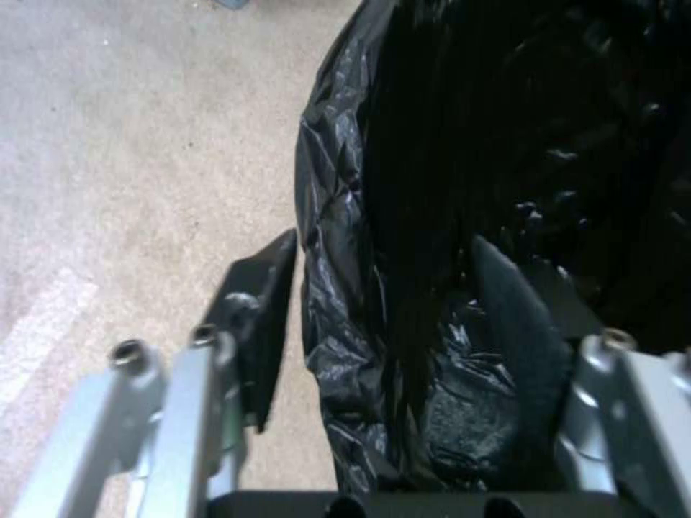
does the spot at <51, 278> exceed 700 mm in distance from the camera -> No
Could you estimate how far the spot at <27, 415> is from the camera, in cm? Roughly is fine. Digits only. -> 29
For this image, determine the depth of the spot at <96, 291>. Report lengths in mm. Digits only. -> 333
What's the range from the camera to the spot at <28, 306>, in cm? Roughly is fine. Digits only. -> 33
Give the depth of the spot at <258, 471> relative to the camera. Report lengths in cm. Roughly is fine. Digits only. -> 28
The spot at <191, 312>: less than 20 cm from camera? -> No
